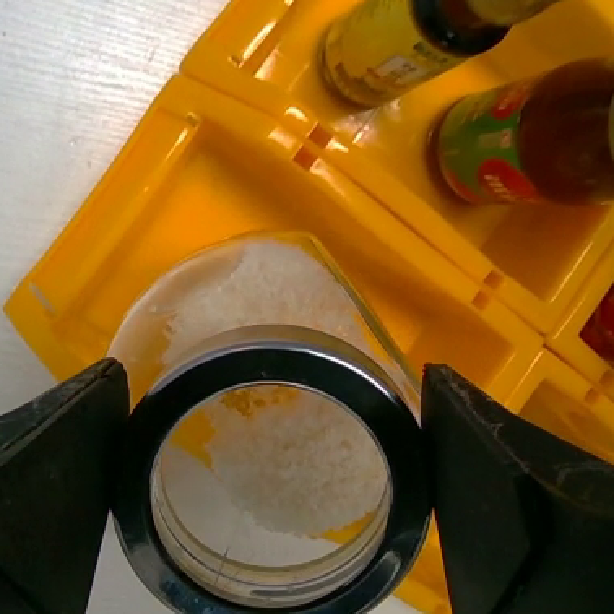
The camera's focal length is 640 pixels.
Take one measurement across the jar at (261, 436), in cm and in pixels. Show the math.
Real size ≈ 6.0 cm
Edges: (122, 440), (421, 433)
Size in pixels = √((421 - 122)² + (440 - 433)²) = 299 px
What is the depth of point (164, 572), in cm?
12.9
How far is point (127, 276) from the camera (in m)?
0.288
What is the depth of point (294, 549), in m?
0.145
